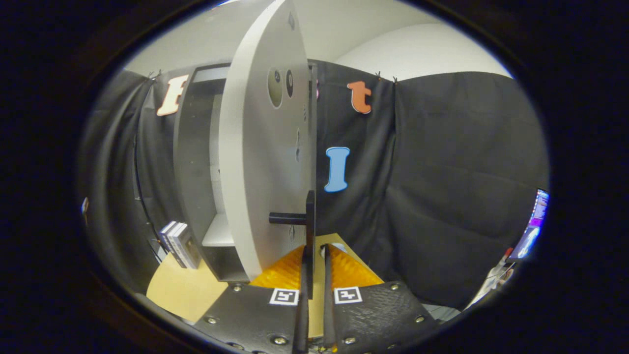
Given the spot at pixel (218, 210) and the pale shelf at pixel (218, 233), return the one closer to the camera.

the pale shelf at pixel (218, 233)

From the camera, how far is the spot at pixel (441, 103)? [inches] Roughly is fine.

about 26 in

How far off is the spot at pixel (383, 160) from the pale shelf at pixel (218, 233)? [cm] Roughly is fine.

about 114 cm

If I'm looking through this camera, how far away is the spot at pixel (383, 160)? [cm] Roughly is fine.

about 112 cm

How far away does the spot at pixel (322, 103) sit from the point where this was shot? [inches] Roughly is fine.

about 34 in

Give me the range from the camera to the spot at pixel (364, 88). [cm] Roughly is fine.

about 93 cm

